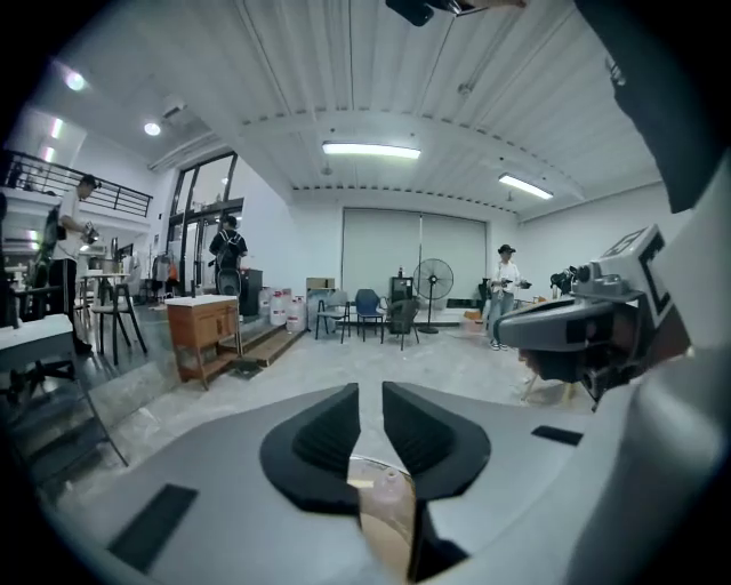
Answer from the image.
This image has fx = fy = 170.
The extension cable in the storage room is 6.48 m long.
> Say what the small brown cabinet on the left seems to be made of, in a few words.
Wood, with a white top
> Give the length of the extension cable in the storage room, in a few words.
6.48 m
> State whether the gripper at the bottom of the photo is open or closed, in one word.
Open
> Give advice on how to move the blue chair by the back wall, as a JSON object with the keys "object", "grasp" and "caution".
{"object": "blue chair", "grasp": "hold it firmly by the backrest or armrests", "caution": "lift it rather than drag it, and avoid bumping the chairs beside it"}
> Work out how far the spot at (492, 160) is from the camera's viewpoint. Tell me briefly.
About 6.0 feet.
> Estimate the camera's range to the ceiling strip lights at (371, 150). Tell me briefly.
I'd say 5.6 feet.
